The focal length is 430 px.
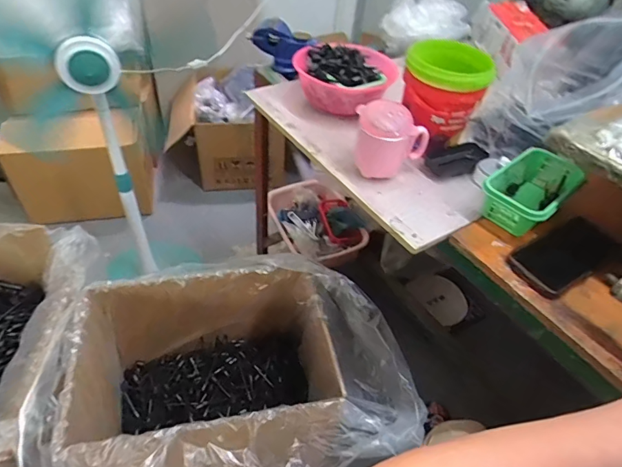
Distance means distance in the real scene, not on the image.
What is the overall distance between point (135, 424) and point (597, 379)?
2.728 feet

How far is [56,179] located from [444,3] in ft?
4.18

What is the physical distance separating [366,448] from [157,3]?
1863mm

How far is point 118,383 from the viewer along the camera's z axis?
0.96 metres

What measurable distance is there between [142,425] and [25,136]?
3.228 ft

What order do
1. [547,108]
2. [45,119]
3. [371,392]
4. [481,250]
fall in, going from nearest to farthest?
1. [481,250]
2. [547,108]
3. [371,392]
4. [45,119]

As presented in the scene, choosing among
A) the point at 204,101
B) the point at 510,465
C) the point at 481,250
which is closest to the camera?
the point at 510,465

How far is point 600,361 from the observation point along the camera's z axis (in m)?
0.49

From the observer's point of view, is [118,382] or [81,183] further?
[81,183]

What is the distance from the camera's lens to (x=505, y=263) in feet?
1.89

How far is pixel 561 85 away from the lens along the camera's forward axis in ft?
2.55

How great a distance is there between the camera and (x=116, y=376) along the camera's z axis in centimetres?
95.9

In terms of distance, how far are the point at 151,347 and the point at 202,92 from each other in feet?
3.74

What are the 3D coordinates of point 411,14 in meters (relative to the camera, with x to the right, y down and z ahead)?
(0.260, -0.566, 1.120)

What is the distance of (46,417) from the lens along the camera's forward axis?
677mm

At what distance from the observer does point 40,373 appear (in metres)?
0.70

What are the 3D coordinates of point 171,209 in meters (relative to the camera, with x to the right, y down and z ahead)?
(-0.527, -0.091, 1.627)

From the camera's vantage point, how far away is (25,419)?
0.65 meters

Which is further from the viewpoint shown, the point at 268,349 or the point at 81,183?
the point at 81,183

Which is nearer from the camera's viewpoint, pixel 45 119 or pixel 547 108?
pixel 547 108

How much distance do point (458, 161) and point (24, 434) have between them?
2.630 ft

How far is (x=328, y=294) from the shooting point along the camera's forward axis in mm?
873

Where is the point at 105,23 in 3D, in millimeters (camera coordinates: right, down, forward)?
(-697, -713, 1467)
